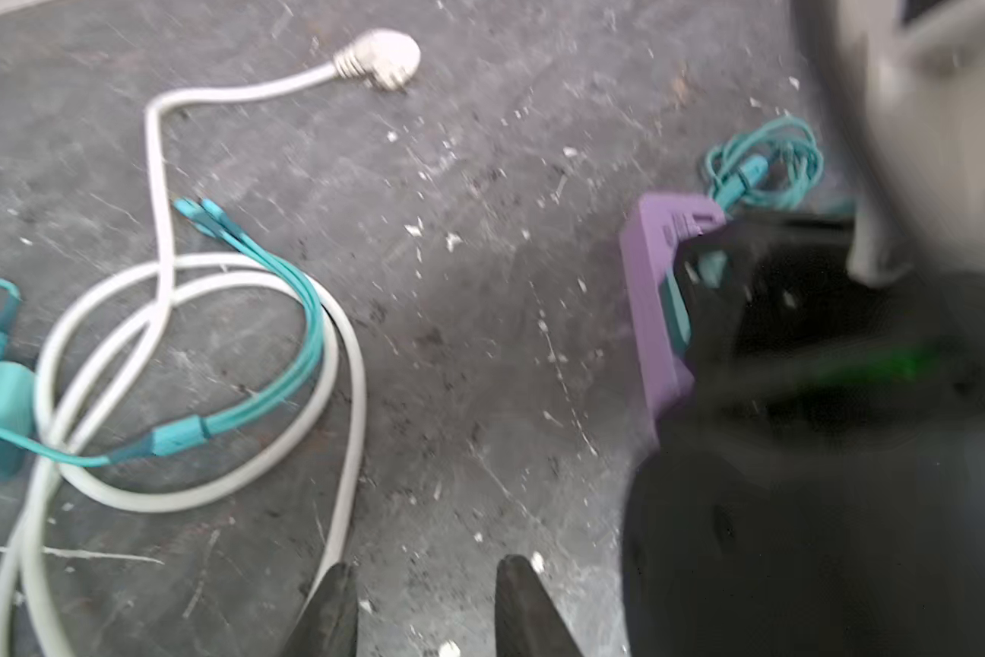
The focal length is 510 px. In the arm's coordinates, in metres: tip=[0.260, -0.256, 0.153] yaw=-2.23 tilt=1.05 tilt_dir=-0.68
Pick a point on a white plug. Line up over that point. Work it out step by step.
White plug: at (381, 57)
Where the gripper would land: (413, 635)
Offset right in the image ≈ -0.026 m
Offset up in the image ≈ 0.306 m
Image right, in the arm's axes = (cos(yaw), sin(yaw)) = (cos(-2.23), sin(-2.23)) = (-0.612, -0.790)
Image up, in the arm's axes = (-sin(yaw), cos(yaw)) = (0.790, -0.612)
Move = offset right × image right + offset up × image up = -0.026 × (-0.612, -0.790) + 0.306 × (0.790, -0.612) = (0.258, -0.167) m
Target = tip + move = (0.260, -0.256) + (0.258, -0.167) = (0.518, -0.423) m
Length of the move = √(0.258² + (-0.167)²) = 0.307 m
Already lined up (within 0.02 m)? 0.307 ≥ 0.02, so no
